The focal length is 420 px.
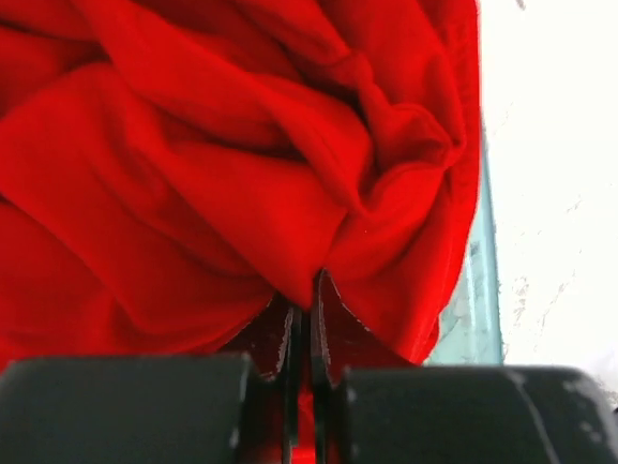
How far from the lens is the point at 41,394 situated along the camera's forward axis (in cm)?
3.2

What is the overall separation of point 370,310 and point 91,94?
11.2 centimetres

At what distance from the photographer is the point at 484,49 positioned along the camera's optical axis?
0.24 m

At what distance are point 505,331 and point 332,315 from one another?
0.837 feet

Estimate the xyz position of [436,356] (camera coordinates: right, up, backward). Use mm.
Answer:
(89, -87, -293)

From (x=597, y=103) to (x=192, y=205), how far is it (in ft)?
0.93

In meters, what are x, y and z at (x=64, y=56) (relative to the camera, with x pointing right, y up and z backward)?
(-0.073, 0.053, -0.125)

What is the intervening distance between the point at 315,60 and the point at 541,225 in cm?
23.1

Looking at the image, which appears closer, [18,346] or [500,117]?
[18,346]

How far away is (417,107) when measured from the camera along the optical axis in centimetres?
13.0

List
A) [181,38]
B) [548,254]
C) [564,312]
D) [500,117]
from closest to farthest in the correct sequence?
[181,38] < [500,117] < [548,254] < [564,312]

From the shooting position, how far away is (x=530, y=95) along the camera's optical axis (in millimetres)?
257

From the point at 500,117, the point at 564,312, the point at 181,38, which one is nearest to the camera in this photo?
the point at 181,38

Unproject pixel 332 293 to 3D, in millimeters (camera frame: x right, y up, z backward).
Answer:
(7, -17, -117)

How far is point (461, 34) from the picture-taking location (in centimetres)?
14.0

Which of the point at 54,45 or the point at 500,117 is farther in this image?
the point at 500,117

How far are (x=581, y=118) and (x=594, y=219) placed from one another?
77 millimetres

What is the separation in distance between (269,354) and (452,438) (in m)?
0.05

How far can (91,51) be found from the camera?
0.414ft

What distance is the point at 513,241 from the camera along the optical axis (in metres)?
0.28

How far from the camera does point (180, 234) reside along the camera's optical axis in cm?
13.1

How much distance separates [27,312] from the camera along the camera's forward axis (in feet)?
0.43
